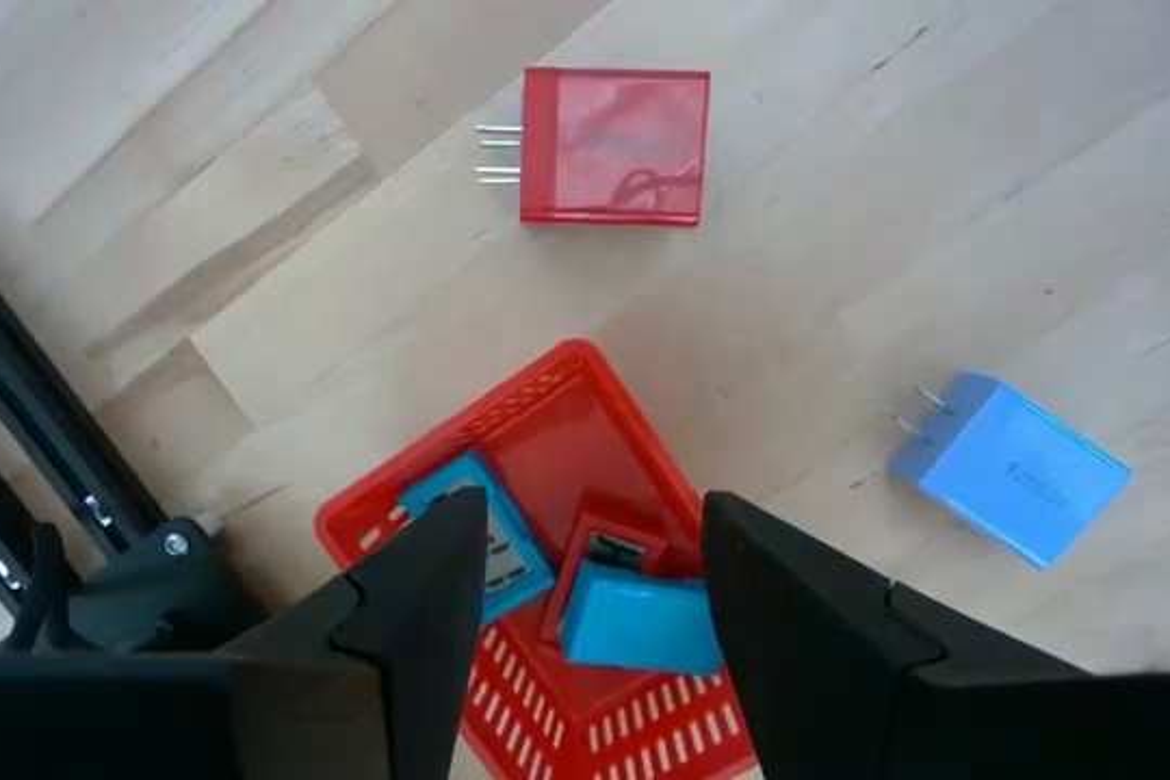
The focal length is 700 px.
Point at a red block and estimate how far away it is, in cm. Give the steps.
Position in the image: (614, 148)
Opposite edges: (592, 223), (594, 69)
Size in the image = √((594 − 592)² + (223 − 69)²) = 154 px
True size ≈ 4.4 cm
Distance from the camera = focal length × true size / size in the image = 700 × 4.4 / 154 = 20.0 cm
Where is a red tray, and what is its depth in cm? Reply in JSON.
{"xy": [575, 434], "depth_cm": 27.6}
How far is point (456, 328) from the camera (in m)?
0.28
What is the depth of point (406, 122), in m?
0.27
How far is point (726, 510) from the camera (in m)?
0.10
